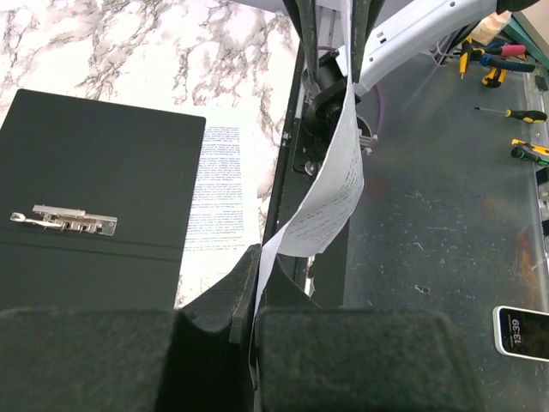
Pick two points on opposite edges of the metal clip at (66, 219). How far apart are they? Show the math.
True size: about 14.1 cm
Opposite edges: (12, 213), (115, 226)
Size in the image = sqrt((115 - 12)^2 + (226 - 213)^2) = 104 px
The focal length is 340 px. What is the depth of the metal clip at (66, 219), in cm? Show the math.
Depth = focal length * true size / size in the image = 340 * 14.1 / 104 = 46.1 cm
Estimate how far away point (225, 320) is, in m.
0.07
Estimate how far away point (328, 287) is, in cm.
52.6
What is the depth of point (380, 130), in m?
0.65
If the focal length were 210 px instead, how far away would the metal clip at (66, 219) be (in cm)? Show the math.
Depth = focal length * true size / size in the image = 210 * 14.1 / 104 = 28.5 cm
